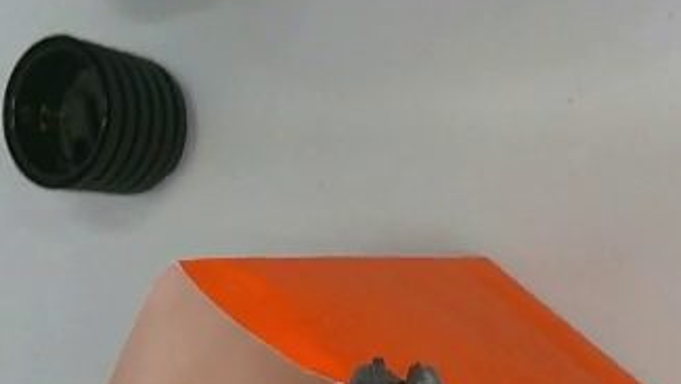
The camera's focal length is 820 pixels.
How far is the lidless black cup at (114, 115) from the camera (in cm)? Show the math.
Actual size ≈ 10.7 cm
Edges: (3, 108), (184, 121)
Size in pixels = √((184 - 3)² + (121 - 108)²) = 181 px
Depth = focal length × actual size / size in pixels = 820 × 10.7 / 181 = 48.5 cm
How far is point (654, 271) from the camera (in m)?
0.429
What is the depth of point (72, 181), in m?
0.474
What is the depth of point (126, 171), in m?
0.488
